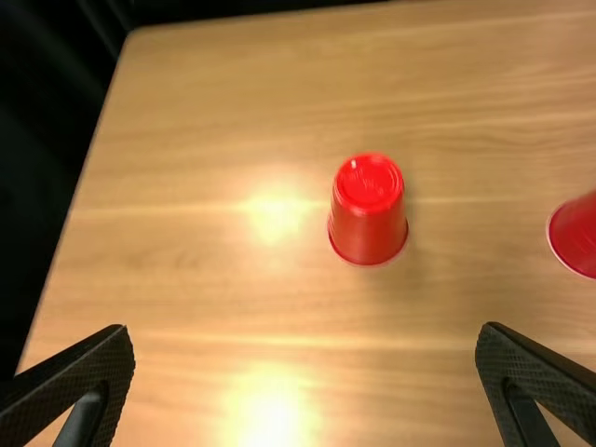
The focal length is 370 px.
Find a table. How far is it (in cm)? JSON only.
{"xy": [187, 112], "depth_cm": 54.8}
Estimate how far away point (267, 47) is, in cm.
57.6
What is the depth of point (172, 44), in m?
0.613
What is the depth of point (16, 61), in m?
0.524
